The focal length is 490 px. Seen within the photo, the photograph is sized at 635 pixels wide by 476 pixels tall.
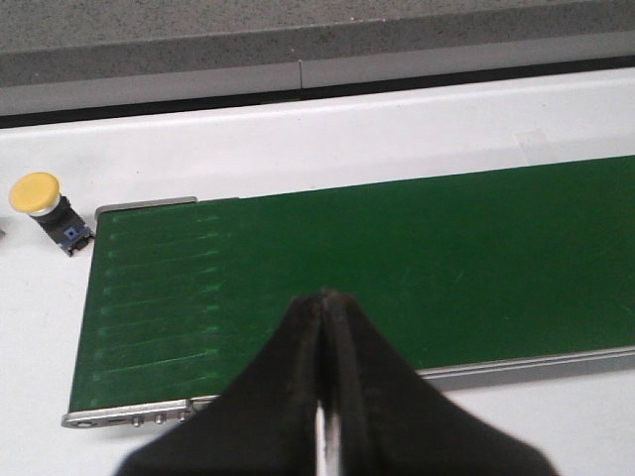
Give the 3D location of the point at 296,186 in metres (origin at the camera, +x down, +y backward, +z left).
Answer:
(-0.028, -0.472, 0.022)

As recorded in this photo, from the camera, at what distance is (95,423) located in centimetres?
30.9

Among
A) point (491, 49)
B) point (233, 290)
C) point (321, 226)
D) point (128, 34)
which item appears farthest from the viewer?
point (491, 49)

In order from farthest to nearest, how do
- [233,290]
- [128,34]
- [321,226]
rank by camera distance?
[128,34]
[321,226]
[233,290]

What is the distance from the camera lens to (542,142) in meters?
0.493

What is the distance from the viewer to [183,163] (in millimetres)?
490

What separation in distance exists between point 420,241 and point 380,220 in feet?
0.110

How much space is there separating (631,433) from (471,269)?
163 mm

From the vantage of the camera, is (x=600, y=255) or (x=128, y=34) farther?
(x=128, y=34)

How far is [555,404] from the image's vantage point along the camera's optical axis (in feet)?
1.184

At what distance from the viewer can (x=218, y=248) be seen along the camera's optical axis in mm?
363

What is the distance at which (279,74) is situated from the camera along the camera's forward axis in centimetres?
50.7

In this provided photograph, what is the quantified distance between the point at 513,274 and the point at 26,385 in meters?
0.375

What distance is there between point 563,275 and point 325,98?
30.8 centimetres

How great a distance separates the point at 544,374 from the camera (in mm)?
373

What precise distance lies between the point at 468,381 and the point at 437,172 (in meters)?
0.198

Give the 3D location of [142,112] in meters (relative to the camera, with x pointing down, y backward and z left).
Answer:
(-0.114, -0.541, 0.195)

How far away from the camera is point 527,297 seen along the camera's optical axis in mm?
332

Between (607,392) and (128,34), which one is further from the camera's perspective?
(128,34)

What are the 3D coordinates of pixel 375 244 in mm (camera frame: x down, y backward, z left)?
(21, -359, -42)

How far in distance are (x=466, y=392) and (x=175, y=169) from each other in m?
0.333

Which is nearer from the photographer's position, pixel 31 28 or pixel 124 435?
pixel 124 435

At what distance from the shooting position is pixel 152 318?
1.102ft
